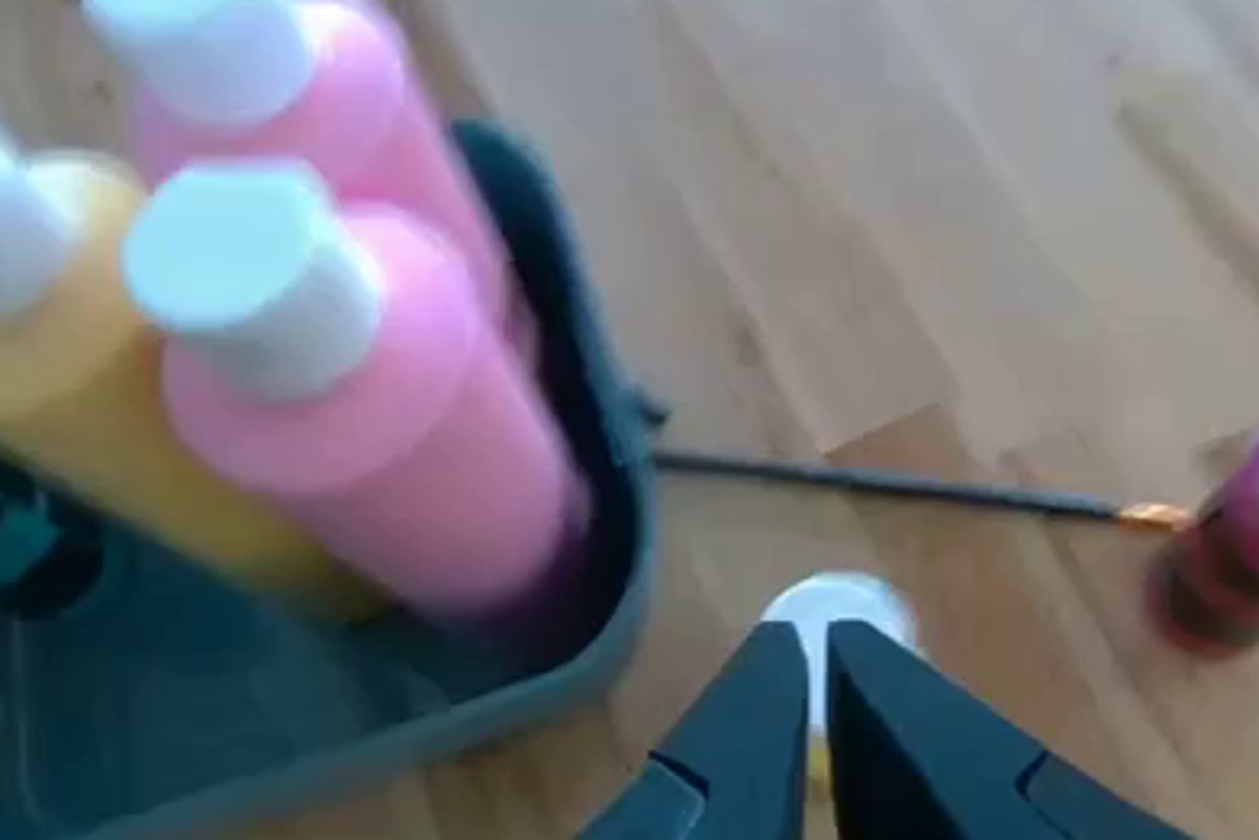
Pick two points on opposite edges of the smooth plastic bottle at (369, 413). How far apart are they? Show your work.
Real size ≈ 4.5 cm
Edge pixels: (296, 517), (466, 278)
Apparent size = √((466 - 296)² + (517 - 278)²) = 293 px
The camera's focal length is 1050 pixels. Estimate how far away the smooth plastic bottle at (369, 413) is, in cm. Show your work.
Depth = focal length · real size / apparent size = 1050 · 4.5 / 293 = 16.1 cm
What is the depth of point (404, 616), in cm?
28.4
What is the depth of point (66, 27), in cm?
38.1
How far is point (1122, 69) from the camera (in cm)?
33.4
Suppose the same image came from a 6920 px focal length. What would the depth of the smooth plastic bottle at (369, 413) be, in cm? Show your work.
Depth = focal length · real size / apparent size = 6920 · 4.5 / 293 = 106.3 cm
